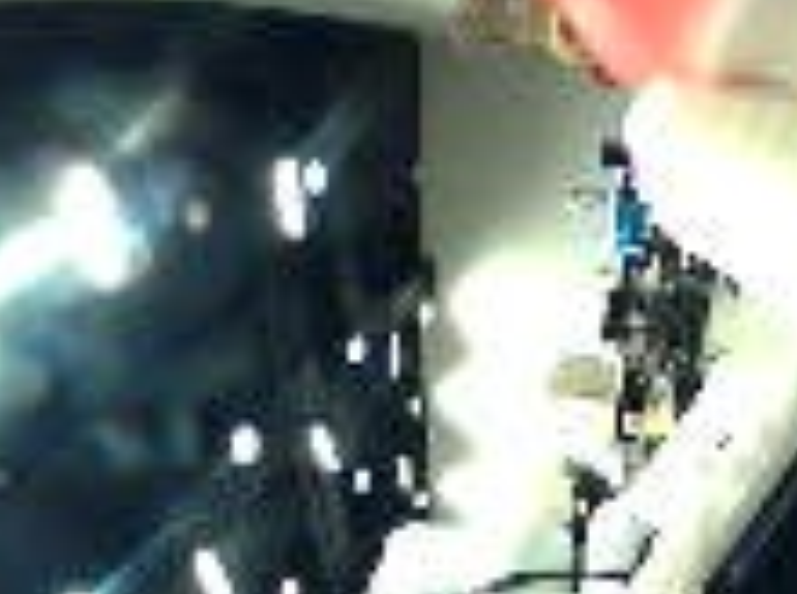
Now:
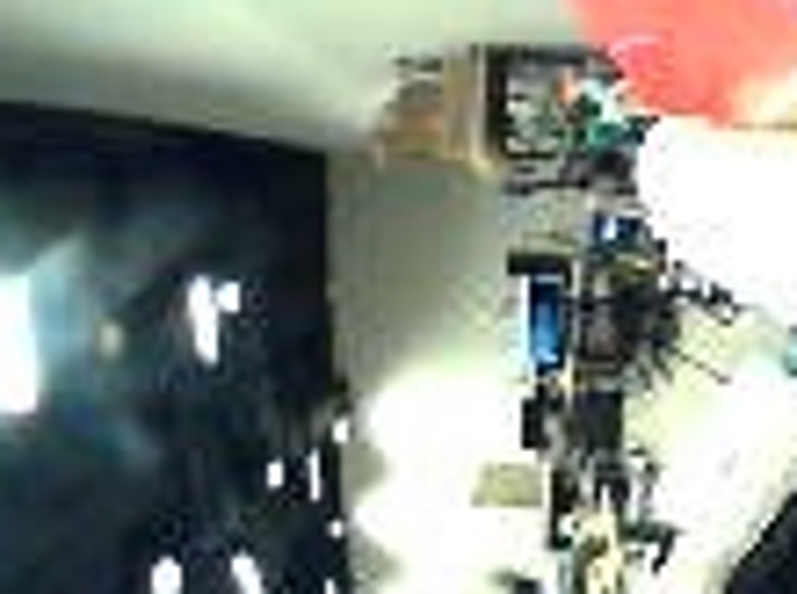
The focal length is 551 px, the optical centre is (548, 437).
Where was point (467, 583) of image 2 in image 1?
[536, 468]
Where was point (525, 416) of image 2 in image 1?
[610, 306]
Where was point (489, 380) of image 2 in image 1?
[575, 268]
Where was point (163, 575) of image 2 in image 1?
[241, 443]
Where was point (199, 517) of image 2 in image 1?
[278, 390]
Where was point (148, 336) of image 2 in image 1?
[233, 214]
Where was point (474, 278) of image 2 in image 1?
[567, 164]
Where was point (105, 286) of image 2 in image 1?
[189, 167]
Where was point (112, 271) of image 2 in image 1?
[196, 153]
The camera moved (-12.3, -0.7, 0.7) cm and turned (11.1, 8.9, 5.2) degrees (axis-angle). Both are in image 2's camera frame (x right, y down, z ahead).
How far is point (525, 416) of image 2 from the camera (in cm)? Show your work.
Same point in image 1: (610, 306)
Lens distortion: small
Corrected for the turn = (610, 306) rotated by (-11.1, -8.9, -5.2) degrees = (517, 414)
Disparity in x = 517 - 525 = -8 px, too small to triangulate
Estimated depth ≈ 587.7 cm
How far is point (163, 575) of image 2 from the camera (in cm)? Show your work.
Same point in image 1: (241, 443)
Lens distortion: too large to triangulate
Estimated depth ≈ 356.5 cm
